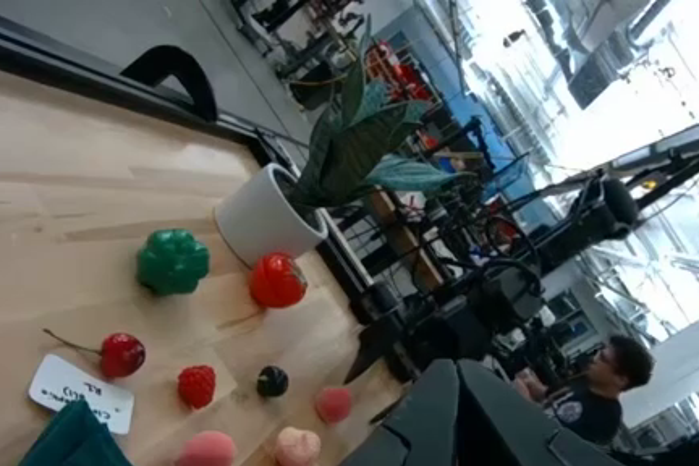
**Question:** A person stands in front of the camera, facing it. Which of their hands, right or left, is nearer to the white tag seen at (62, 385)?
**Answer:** right

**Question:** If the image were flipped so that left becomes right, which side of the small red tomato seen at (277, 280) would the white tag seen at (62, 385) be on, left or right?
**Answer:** right

